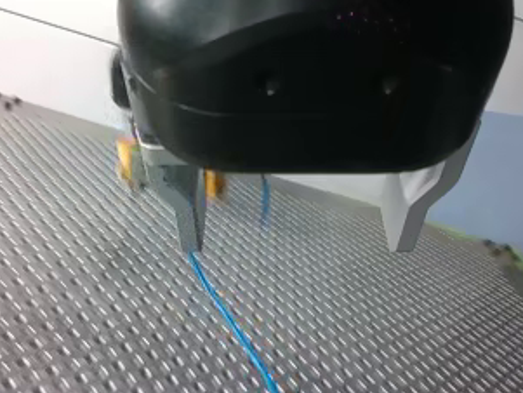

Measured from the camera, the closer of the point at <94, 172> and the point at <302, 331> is the point at <302, 331>.
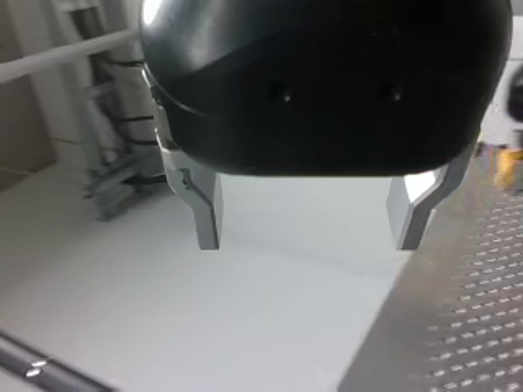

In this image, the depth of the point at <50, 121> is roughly 253.6 cm.
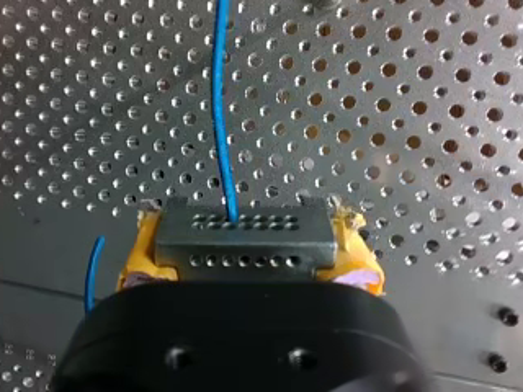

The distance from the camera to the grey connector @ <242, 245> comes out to 11.6 cm.
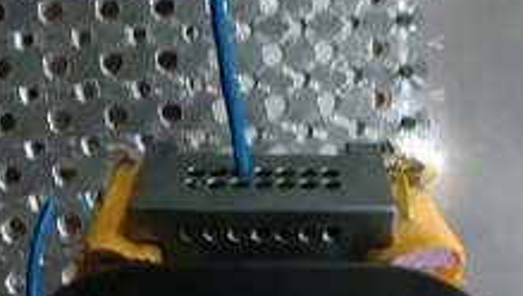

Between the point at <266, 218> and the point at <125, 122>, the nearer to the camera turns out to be the point at <266, 218>.
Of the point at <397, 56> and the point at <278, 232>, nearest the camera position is the point at <278, 232>.
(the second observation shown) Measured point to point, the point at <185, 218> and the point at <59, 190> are 73.1 cm apart.
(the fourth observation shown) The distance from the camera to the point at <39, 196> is 28.1 cm.
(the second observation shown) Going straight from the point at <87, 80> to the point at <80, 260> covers 68.7 cm.
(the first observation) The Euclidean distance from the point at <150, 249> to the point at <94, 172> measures 17.2 cm.
